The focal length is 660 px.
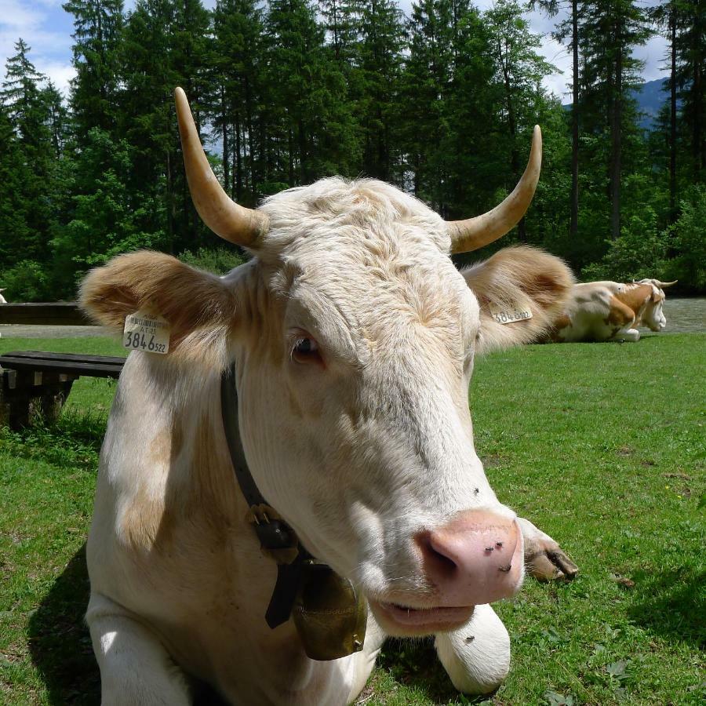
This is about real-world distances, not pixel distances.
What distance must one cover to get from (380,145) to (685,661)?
141ft

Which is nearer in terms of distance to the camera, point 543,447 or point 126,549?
point 126,549

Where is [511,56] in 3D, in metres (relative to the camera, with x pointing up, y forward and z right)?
(16.05, 35.97, 8.61)

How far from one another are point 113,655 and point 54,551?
7.49 ft

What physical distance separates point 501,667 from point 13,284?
47.3 m

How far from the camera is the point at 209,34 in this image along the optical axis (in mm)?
45000

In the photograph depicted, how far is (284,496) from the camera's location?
217cm

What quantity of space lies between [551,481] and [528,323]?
3141 mm

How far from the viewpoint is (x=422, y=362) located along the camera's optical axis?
1869mm

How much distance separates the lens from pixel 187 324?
2.41 metres

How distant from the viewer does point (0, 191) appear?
48.4 m

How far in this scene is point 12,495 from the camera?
542 cm

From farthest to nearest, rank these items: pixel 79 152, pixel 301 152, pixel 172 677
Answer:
pixel 79 152 > pixel 301 152 > pixel 172 677

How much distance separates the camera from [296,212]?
2348mm

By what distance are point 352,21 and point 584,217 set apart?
19622mm

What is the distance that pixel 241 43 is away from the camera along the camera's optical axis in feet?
133

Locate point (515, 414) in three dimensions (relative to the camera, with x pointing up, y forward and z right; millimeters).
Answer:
(-788, 8492, 2083)

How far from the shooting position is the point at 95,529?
2.98 metres

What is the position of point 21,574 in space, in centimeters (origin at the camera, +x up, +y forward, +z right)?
(-134, 402, -201)

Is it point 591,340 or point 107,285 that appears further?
point 591,340

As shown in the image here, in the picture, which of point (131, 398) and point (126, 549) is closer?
point (126, 549)

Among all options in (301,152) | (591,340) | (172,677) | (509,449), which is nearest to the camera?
(172,677)

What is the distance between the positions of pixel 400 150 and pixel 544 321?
138 feet
